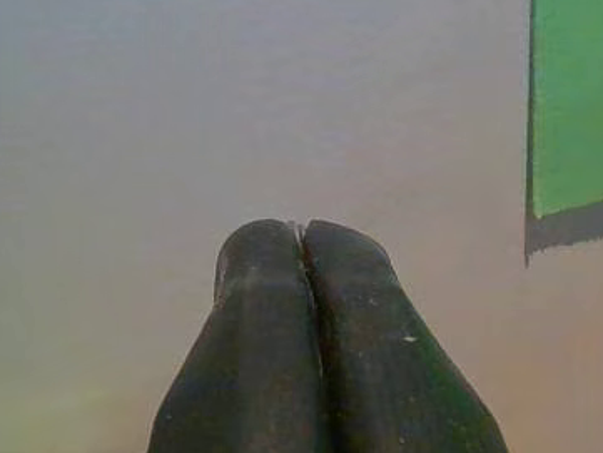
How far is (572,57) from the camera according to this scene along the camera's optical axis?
42.2 centimetres

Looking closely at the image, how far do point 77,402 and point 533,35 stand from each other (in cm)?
36.3

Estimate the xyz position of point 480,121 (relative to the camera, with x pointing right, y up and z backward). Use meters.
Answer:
(0.110, 0.065, -0.430)

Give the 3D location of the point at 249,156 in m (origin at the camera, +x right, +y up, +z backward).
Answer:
(-0.031, 0.041, -0.395)

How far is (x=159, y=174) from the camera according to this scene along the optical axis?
0.385 meters

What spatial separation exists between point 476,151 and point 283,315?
0.391 metres

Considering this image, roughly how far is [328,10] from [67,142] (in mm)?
159

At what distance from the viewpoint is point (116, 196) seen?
0.383 metres

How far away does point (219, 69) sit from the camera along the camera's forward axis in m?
0.367

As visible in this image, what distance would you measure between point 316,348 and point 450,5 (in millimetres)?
359

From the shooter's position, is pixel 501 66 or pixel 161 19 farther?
pixel 501 66

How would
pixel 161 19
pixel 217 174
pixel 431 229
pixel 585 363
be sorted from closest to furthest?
pixel 161 19 < pixel 217 174 < pixel 431 229 < pixel 585 363

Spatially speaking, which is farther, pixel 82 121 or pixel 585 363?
pixel 585 363

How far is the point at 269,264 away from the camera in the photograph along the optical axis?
78mm

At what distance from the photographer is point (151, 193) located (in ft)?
1.274

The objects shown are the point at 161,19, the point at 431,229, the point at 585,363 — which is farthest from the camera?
the point at 585,363

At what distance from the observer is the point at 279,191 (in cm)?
41.2

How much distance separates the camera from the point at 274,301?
70 millimetres

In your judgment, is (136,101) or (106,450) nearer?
(136,101)

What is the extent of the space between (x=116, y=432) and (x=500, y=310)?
0.282m

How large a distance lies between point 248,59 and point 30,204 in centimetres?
14.6

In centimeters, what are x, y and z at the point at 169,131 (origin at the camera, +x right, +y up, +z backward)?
(-7.4, 5.3, -37.5)

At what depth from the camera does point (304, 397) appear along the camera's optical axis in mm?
62
